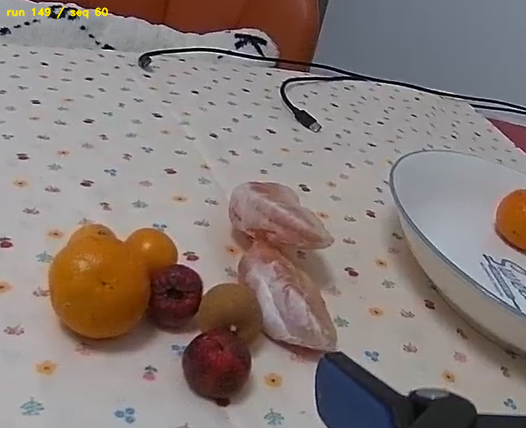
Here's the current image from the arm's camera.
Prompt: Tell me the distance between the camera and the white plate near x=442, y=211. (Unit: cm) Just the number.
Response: 38.5

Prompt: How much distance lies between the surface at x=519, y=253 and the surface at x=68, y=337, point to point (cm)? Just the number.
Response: 30.0

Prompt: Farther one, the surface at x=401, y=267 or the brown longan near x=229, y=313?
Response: surface at x=401, y=267

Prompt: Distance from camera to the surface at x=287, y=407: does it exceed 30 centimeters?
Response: no

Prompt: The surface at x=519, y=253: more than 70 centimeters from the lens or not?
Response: no

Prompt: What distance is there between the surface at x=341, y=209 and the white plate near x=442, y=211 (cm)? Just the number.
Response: 7.0

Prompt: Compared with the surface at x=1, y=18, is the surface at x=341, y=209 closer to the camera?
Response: yes

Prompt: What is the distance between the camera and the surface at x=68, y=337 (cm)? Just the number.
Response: 22.3

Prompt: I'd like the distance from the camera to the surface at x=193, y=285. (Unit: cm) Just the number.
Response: 24.2

